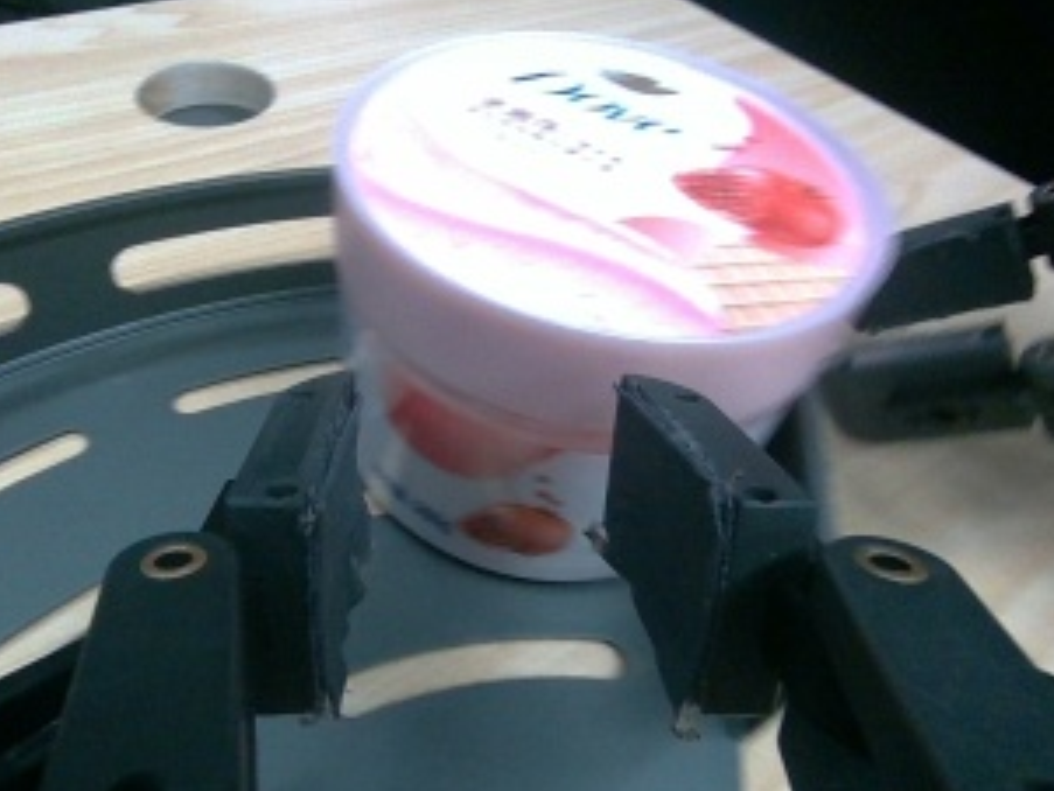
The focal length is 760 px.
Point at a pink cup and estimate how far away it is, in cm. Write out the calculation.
Position in the image: (604, 257)
Endpoints: (348, 306), (863, 306)
Size in pixels = 863 − 348 = 515 px
True size ≈ 8.0 cm
Distance = focal length × true size ÷ size in pixels = 760 × 8.0 ÷ 515 = 11.8 cm
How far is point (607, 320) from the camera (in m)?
0.106
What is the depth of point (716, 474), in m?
0.076
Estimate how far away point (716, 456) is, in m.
0.078
